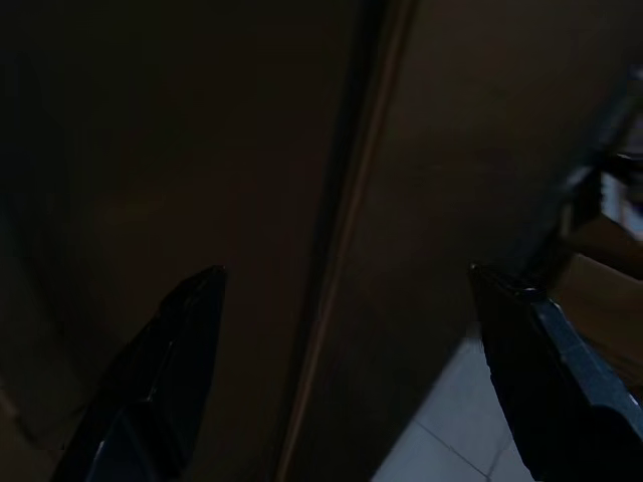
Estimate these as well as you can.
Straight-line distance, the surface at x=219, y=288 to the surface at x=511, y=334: 7.0cm.
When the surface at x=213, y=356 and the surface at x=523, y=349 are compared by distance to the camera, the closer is the surface at x=523, y=349.
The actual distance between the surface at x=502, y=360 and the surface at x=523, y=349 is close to 1.0cm.
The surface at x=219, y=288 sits 10.4cm from the camera.
